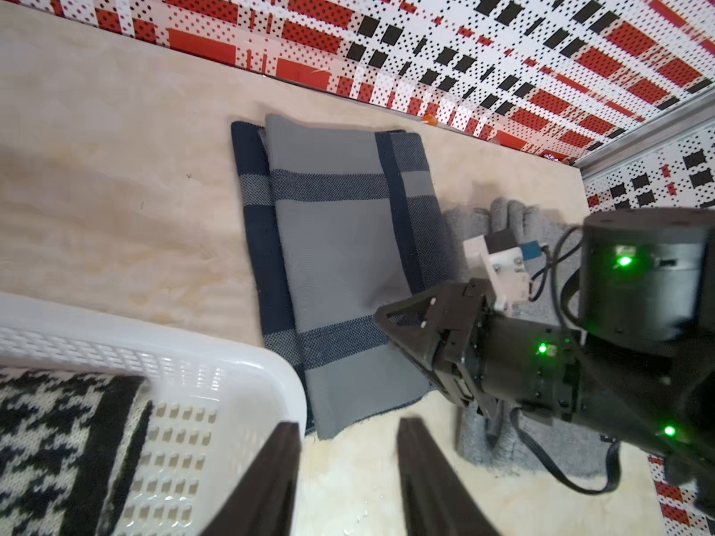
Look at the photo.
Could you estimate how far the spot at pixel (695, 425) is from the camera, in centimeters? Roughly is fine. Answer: Around 15 cm.
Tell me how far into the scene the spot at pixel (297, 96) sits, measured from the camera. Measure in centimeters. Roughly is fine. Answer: Around 36 cm.
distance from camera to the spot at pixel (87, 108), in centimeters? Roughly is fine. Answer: Around 26 cm.
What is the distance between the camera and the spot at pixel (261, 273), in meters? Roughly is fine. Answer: Around 0.28 m.
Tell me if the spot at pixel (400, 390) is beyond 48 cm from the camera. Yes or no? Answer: No.
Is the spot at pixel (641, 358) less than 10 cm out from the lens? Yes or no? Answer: No.
